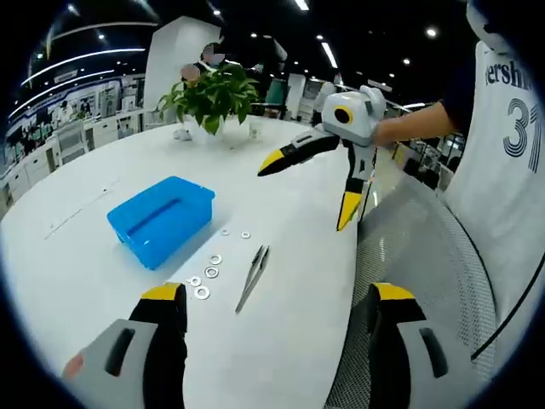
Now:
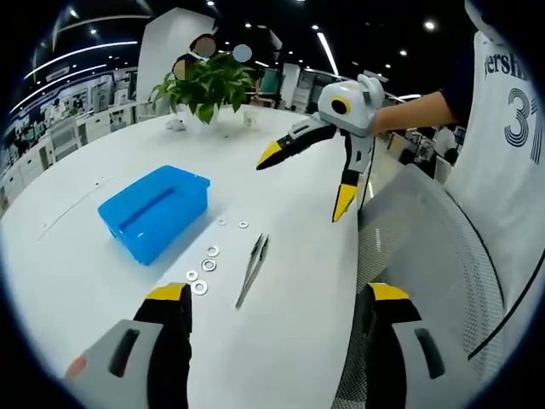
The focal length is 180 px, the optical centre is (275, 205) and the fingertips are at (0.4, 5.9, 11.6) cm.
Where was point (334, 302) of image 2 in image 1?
[330, 310]
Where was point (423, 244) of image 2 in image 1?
[421, 255]
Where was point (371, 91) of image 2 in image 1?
[373, 101]
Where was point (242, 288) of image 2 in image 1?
[242, 294]
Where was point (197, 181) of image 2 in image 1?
[202, 192]
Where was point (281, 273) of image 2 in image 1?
[280, 282]
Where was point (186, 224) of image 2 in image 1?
[191, 233]
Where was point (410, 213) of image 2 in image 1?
[410, 223]
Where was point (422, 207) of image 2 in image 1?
[422, 217]
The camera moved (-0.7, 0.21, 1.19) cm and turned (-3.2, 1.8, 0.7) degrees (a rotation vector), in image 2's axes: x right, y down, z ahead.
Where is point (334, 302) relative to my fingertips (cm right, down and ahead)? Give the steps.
In image 1: (330, 310)
Lens distortion: too large to triangulate
Estimated depth ~ 20.2 cm
Right of the camera ~ 7.6 cm
Down from the camera ~ 12.5 cm
Offset = (right, down, depth) - fingertips = (7.6, 12.5, 20.2) - (0.4, 5.9, 11.6) = (7.2, 6.6, 8.6) cm
Is that point where the fingertips would close? no
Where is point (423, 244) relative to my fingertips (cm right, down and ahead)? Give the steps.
In image 1: (421, 255)
Lens distortion: too large to triangulate
Estimated depth ~ 19.5 cm
Right of the camera ~ 21.9 cm
Down from the camera ~ 5.8 cm
Offset = (right, down, depth) - fingertips = (21.9, 5.8, 19.5) - (0.4, 5.9, 11.6) = (21.5, -0.1, 7.9) cm
Is that point where the fingertips would close? no
